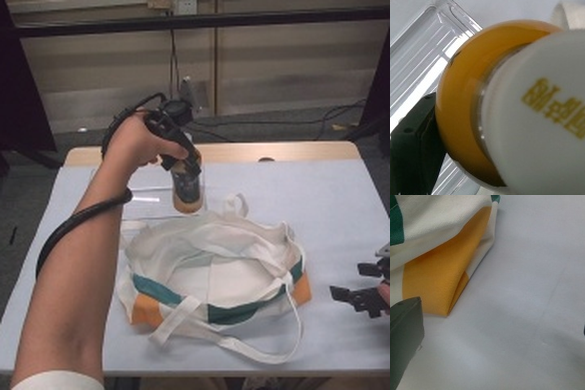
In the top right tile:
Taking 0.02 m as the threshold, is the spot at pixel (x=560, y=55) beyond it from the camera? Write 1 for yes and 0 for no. 1
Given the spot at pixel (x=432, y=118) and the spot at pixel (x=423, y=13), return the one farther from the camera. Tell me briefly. The spot at pixel (x=423, y=13) sits farther back.
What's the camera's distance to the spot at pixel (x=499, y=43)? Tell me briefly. About 0.077 m.
